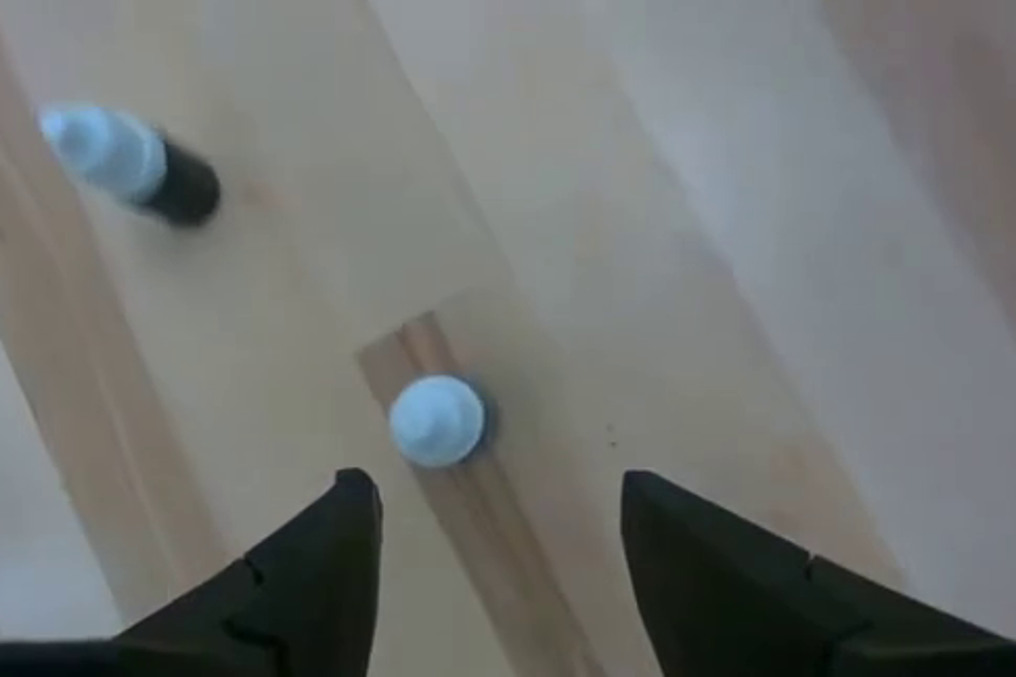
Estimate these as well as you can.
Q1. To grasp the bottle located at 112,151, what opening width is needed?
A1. 1.7 cm.

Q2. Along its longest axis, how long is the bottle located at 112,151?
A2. 4.7 cm.

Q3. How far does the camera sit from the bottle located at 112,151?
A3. 14.0 cm.

